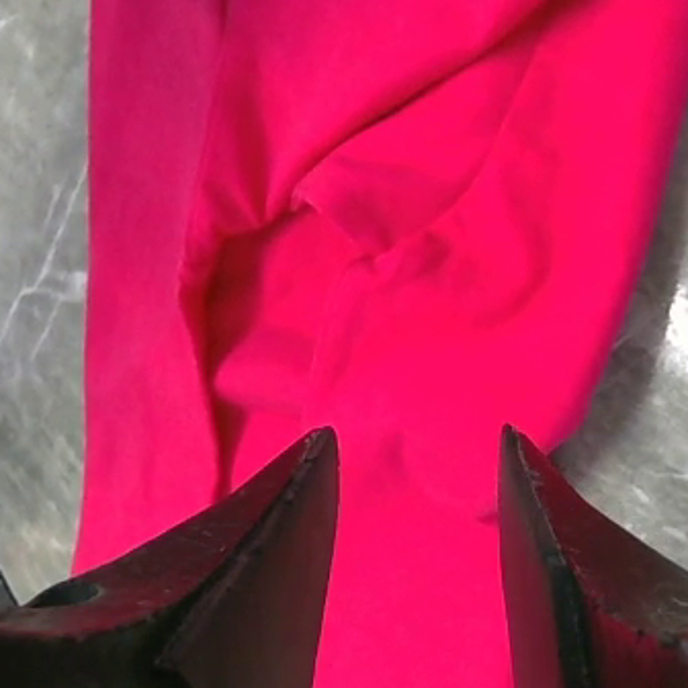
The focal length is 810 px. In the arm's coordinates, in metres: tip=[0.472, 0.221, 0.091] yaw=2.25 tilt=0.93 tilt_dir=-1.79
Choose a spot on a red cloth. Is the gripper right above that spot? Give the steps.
Red cloth: pixel (390, 87)
Where the gripper would land: (570, 392)
Error right in the image ~ -0.055 m
Error up in the image ~ 0.073 m
Image right, in the arm's axes = (cos(yaw), sin(yaw)) = (cos(2.25), sin(2.25)) = (-0.628, 0.778)
Image up, in the arm's axes = (-sin(yaw), cos(yaw)) = (-0.778, -0.628)
Move = error right * image right + error up * image up = -0.055 * (-0.628, 0.778) + 0.073 * (-0.778, -0.628) = (-0.022, -0.089) m
New position = tip + move = (0.472, 0.221) + (-0.022, -0.089) = (0.450, 0.132) m
Length of the move = sqrt((-0.022)**2 + (-0.089)**2) = 0.092 m
Lined up (within 0.02 m)? 0.092 >= 0.02, so no
